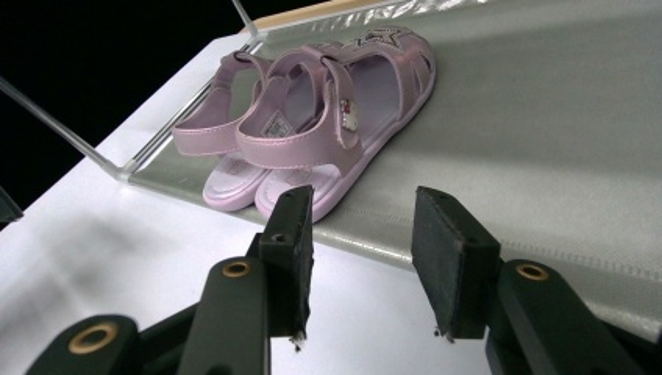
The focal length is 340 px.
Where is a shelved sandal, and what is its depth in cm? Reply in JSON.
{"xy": [370, 82], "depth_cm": 26.4}
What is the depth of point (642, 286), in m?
0.116
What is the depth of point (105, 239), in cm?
30.8
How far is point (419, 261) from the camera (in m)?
0.101
